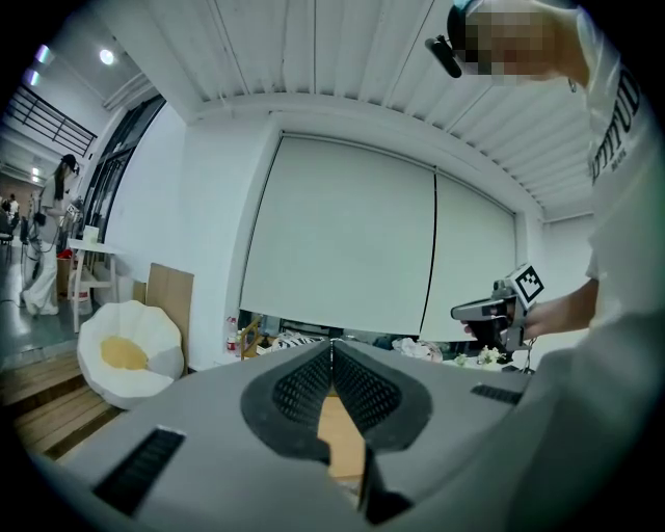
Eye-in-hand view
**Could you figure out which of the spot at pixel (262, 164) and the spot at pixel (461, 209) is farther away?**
The spot at pixel (461, 209)

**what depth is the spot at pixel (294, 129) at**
1.37 metres

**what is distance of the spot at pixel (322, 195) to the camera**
1.41 metres

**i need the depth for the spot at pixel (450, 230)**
1.50 metres

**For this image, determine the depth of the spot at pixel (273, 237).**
1.37 metres

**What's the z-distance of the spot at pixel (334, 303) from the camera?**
1.38 metres

